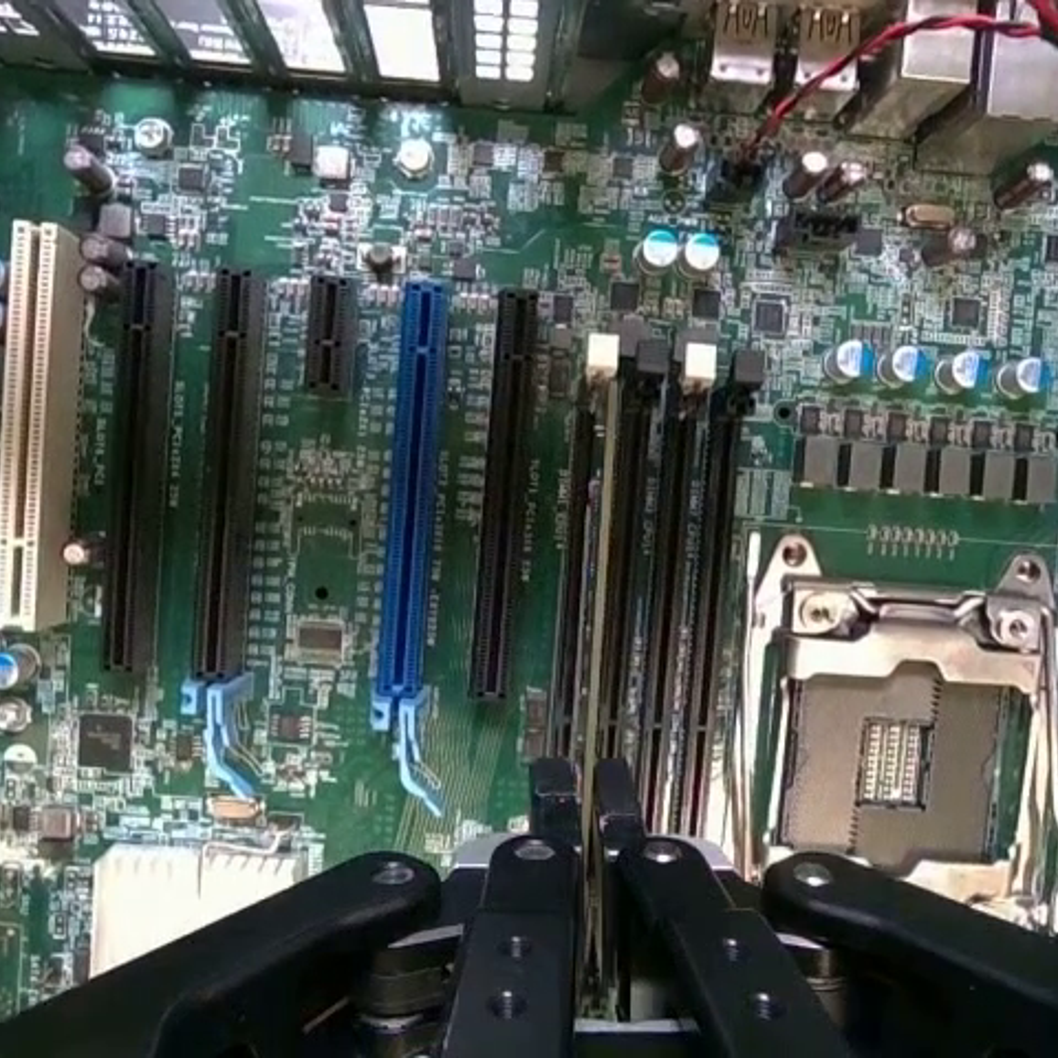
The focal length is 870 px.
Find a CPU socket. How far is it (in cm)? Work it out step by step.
Location: (898, 739)
Edges: (740, 718), (1056, 743)
Apparent span = √((1056 - 740)² + (743 - 718)²) = 317 px
True span ≈ 7.6 cm
Depth = focal length × true span / apparent span = 870 × 7.6 / 317 = 20.9 cm
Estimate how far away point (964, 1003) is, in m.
0.085
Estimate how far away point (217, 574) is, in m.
0.187
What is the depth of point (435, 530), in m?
0.197
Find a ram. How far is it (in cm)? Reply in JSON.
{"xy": [605, 574], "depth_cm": 19.2}
